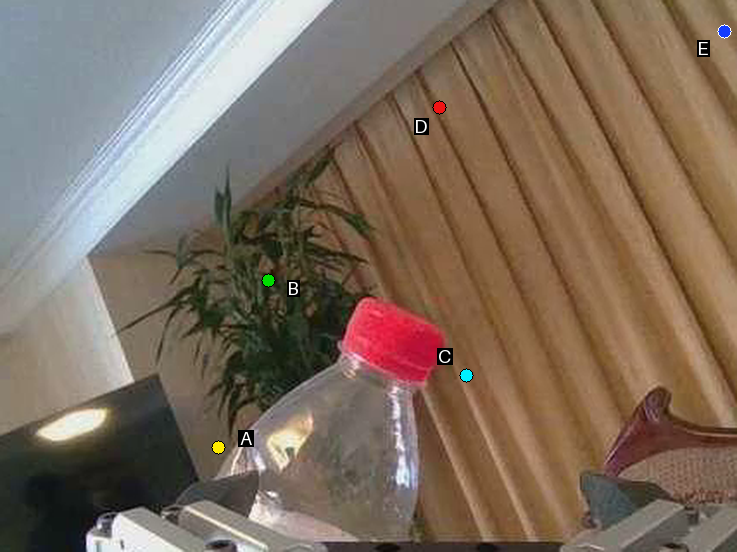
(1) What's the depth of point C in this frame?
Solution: 271 centimeters
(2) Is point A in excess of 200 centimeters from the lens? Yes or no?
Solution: Yes
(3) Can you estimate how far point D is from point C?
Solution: 107 centimeters
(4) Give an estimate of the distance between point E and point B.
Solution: 164 centimeters
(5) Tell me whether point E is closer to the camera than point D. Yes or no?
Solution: Yes
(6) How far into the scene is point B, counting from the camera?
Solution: 230 centimeters
